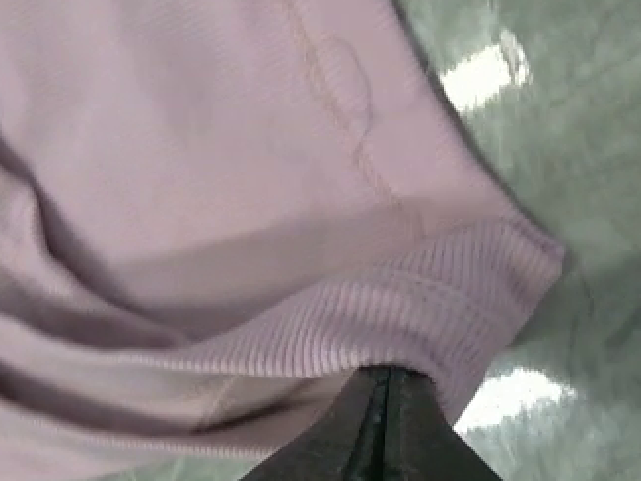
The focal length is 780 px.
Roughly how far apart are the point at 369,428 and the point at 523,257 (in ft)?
0.192

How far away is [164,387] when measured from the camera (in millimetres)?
193

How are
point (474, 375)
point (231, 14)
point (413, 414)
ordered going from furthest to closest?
point (231, 14), point (474, 375), point (413, 414)

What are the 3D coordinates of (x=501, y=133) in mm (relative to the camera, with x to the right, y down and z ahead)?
(35, -21, 148)

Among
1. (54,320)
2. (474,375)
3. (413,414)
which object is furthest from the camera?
(54,320)

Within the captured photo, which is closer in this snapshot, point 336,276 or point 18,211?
point 336,276

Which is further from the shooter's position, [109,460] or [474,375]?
[109,460]

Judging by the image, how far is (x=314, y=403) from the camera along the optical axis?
0.594 ft

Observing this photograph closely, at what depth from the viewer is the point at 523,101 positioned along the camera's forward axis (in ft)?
0.475

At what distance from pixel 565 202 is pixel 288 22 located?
0.067 metres

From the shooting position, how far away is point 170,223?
19.3 centimetres

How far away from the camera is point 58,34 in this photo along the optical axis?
0.195 meters

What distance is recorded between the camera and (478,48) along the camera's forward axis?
14.7cm

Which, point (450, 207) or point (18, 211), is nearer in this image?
point (450, 207)

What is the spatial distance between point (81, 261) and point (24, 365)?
0.118ft

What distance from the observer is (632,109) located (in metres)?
0.135

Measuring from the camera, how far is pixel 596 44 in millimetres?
136

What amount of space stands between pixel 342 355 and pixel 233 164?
5.3 centimetres

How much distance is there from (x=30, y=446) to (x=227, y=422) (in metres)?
0.069

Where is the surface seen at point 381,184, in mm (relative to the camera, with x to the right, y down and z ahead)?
(13, -12, 161)

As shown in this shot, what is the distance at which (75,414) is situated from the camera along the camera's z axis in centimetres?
21.8

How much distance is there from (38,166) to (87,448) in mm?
76

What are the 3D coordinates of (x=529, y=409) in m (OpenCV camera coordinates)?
(0.044, 0.036, 0.159)
